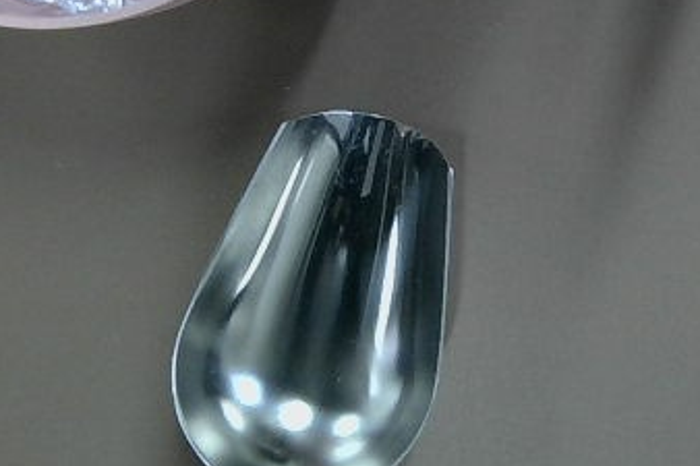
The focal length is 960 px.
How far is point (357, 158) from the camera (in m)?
0.374
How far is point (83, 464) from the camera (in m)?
0.399
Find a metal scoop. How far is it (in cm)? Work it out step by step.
Pixel: (311, 332)
Opposite edges: (173, 377), (430, 407)
Apparent span = sqrt((430 - 173)^2 + (407 - 377)^2) = 259 px
Physical span ≈ 9.7 cm
Depth = focal length * physical span / apparent span = 960 * 9.7 / 259 = 36.0 cm
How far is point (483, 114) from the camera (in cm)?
39.0
